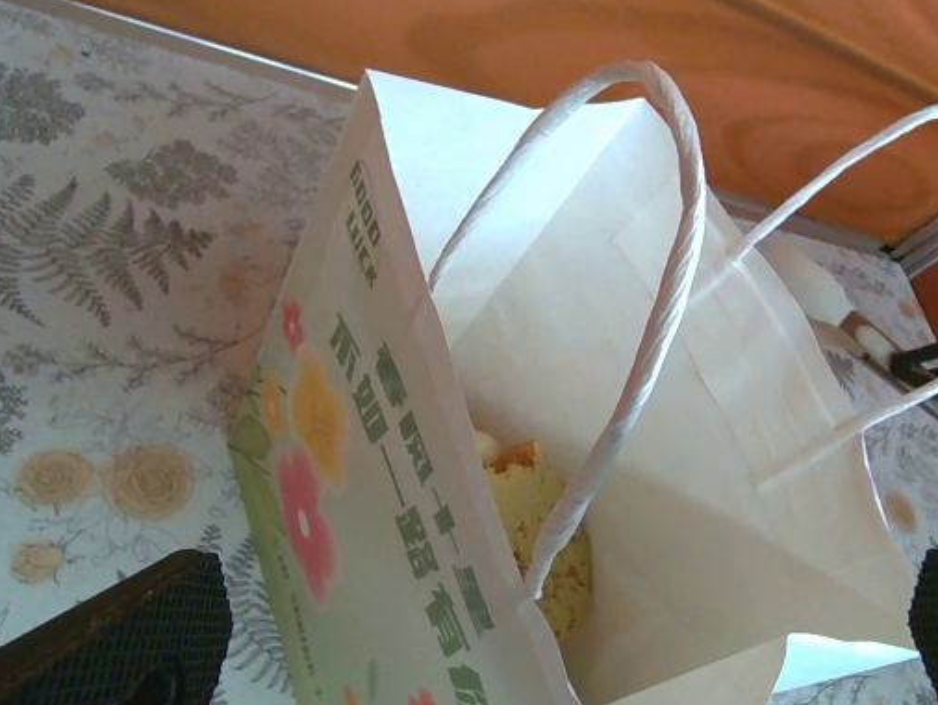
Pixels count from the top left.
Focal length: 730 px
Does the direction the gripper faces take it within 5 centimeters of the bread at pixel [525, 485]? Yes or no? no
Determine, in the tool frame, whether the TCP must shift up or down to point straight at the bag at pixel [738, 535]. down
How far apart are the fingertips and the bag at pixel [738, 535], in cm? 18.3 centimeters
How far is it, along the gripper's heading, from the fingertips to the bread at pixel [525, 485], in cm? 17.7 centimeters
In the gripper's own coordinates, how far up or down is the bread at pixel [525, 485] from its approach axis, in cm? 12.3 centimeters down
